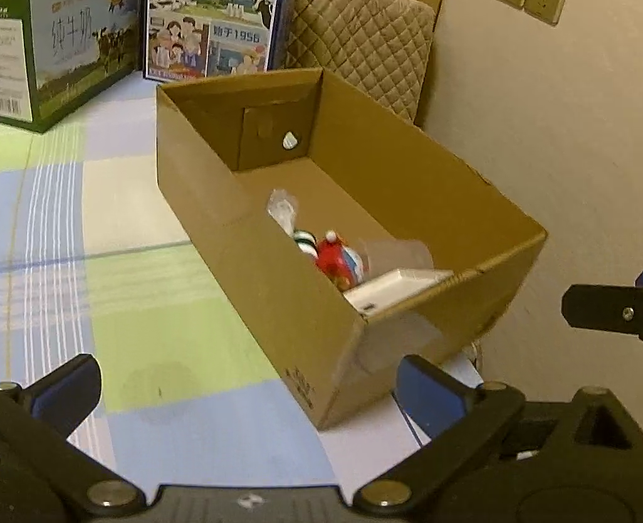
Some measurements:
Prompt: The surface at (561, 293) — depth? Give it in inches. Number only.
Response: 32.8

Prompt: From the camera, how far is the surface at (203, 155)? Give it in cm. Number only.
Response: 36.2

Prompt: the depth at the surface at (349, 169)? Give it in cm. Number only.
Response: 56.0

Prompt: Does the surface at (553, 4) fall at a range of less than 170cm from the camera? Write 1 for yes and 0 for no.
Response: 1

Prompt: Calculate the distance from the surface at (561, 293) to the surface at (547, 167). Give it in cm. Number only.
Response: 24.2

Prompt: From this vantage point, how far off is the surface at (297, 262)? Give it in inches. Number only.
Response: 11.3

